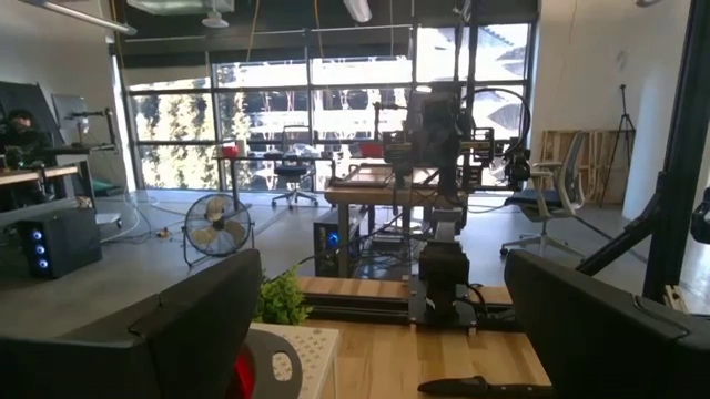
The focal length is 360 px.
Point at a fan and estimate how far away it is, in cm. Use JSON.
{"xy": [217, 223], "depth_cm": 313.7}
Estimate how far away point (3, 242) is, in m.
3.083
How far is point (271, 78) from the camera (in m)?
4.589
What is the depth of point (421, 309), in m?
0.689
